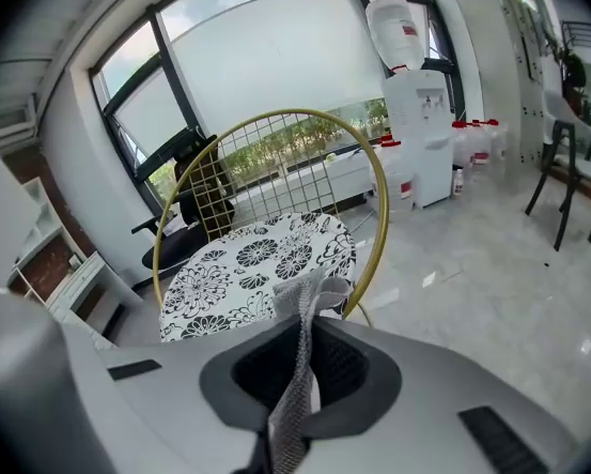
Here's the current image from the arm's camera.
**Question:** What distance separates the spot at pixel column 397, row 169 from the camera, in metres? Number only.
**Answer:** 0.735

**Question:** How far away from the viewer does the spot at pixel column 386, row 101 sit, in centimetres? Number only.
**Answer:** 73.3

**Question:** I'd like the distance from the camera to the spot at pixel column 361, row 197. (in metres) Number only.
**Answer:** 1.190

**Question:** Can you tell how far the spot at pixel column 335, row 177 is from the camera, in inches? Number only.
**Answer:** 43.5

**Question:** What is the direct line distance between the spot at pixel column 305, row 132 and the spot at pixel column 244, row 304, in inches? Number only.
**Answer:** 55.9

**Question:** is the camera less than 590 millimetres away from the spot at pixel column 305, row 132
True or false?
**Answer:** false

